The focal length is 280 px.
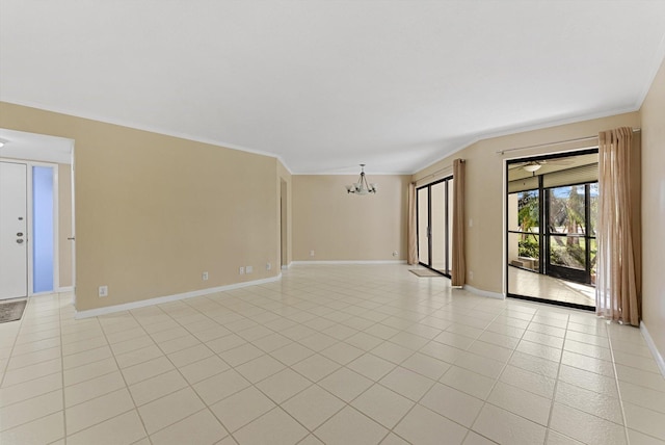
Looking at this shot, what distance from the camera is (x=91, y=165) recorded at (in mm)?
3650

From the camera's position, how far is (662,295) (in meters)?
2.48

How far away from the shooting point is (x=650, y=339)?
9.06 feet

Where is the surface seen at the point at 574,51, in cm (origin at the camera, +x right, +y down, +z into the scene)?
(199, -141, 227)

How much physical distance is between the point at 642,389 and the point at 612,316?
180 cm

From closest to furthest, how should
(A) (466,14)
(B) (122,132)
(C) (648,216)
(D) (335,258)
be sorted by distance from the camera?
(A) (466,14) → (C) (648,216) → (B) (122,132) → (D) (335,258)

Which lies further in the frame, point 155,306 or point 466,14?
point 155,306

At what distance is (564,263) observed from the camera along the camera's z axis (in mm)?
5707

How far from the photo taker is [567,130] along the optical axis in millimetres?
3854

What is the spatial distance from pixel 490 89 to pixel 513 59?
57 cm

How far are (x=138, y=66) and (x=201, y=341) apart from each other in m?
2.72

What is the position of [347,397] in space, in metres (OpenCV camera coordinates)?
(0.11, 1.26, 1.98)

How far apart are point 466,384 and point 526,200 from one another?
19.4 feet

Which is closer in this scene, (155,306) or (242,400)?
(242,400)

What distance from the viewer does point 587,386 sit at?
2.11 meters

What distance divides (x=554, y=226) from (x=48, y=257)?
32.1 ft

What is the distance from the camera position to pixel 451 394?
2.00 metres

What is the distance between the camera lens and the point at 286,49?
2217mm

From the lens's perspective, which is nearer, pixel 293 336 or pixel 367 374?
pixel 367 374

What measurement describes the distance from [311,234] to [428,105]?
544 cm

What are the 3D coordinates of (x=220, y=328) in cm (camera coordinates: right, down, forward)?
(-132, 125, 326)

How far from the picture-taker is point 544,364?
2.43 metres

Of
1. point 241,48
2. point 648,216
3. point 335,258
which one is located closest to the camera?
point 241,48
